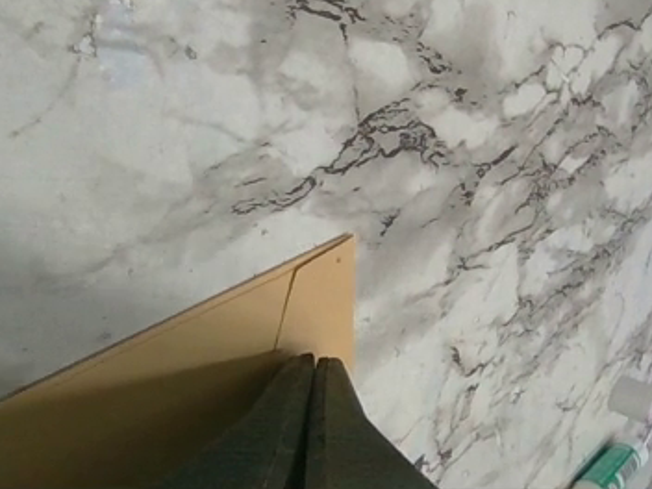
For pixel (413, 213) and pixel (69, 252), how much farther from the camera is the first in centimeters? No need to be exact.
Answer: About 7 centimetres.
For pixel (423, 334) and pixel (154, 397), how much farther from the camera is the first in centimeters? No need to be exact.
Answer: About 7 centimetres.
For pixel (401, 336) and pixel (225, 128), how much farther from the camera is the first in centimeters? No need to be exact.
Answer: About 6 centimetres.
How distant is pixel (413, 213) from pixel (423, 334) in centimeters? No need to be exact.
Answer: About 4 centimetres, straight-line.
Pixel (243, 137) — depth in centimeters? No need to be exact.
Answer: Close to 12 centimetres.
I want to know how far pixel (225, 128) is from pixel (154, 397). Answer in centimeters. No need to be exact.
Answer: 5 centimetres
